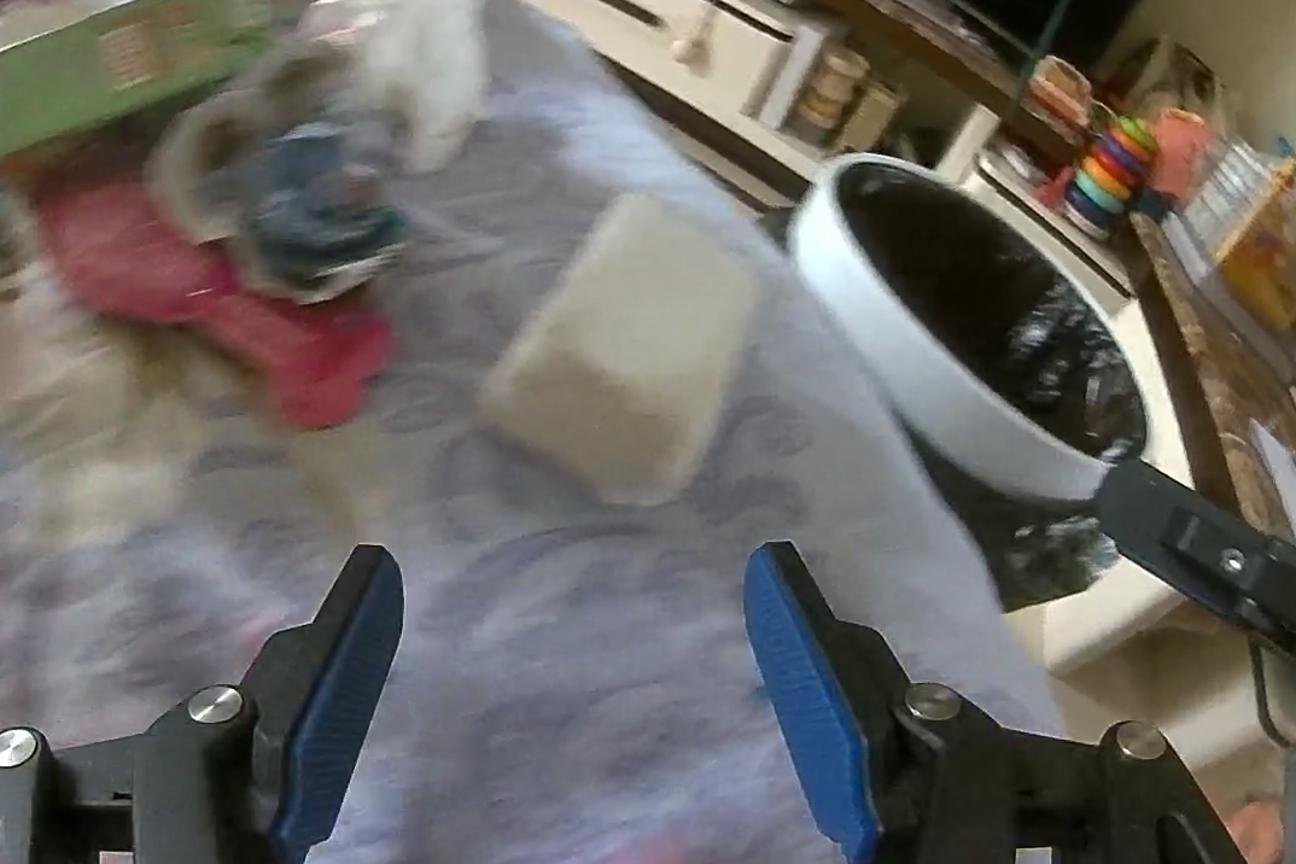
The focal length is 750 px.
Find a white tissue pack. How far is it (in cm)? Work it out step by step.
Pixel: (624, 365)
Opposite edges: (546, 293), (725, 410)
Apparent span = √((725 - 546)² + (410 - 293)²) = 214 px
True span ≈ 4.9 cm
Depth = focal length × true span / apparent span = 750 × 4.9 / 214 = 17.2 cm
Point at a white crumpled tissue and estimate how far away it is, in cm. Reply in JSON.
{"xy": [431, 51], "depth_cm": 22.2}
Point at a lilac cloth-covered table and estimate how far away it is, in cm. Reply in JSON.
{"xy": [202, 570], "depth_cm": 13.1}
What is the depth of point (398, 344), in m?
0.184
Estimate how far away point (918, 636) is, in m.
0.175
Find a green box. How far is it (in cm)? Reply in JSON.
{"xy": [117, 63], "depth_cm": 15.1}
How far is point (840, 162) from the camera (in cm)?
30.7
